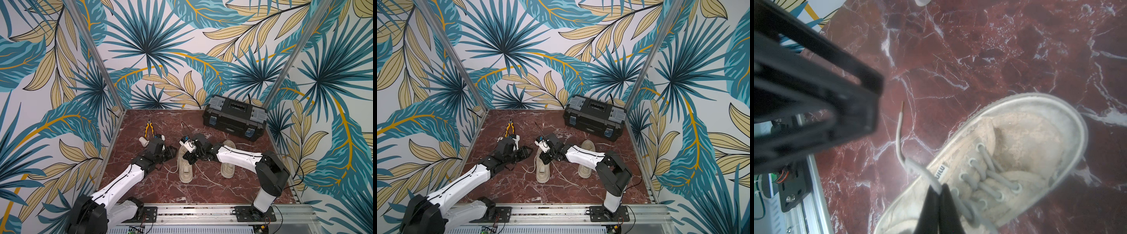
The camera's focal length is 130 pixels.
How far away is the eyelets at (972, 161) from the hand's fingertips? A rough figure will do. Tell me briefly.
Around 0.05 m, I'd say.
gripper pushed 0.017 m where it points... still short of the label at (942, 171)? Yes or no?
Yes
